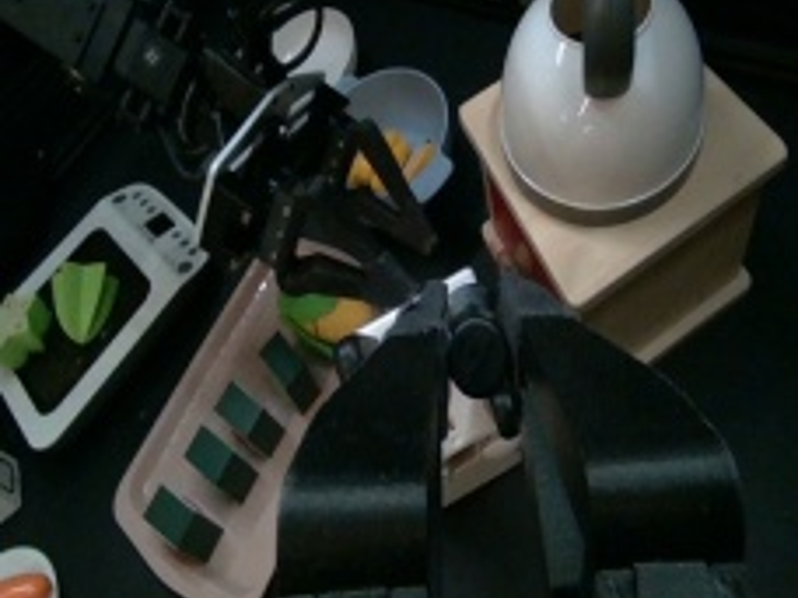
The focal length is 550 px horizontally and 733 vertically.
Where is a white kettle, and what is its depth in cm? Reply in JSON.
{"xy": [603, 85], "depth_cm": 27.0}
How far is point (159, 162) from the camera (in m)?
0.625
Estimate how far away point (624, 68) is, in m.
0.264
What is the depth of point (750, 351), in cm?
37.7
